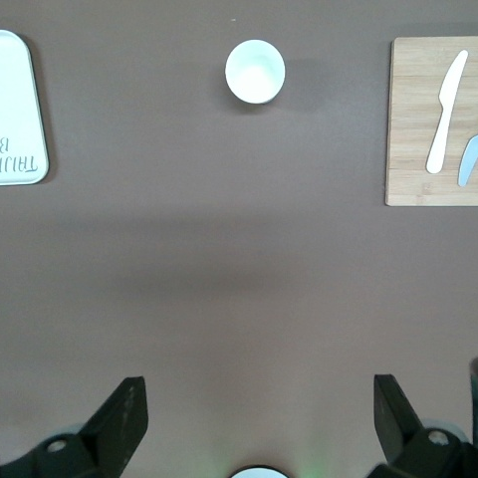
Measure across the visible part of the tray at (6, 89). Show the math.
Physical size ≈ 22.6 cm
Edge pixels: (6, 31), (6, 185)
Apparent size = 185 - 31 = 154 px
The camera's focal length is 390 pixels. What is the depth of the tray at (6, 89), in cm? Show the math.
Distance from the camera = focal length · physical size / apparent size = 390 · 22.6 / 154 = 57.2 cm
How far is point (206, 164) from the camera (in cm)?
59.4
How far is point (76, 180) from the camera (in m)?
0.603
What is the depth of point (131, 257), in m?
0.625
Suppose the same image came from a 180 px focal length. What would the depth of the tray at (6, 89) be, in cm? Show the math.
Distance from the camera = focal length · physical size / apparent size = 180 · 22.6 / 154 = 26.4 cm
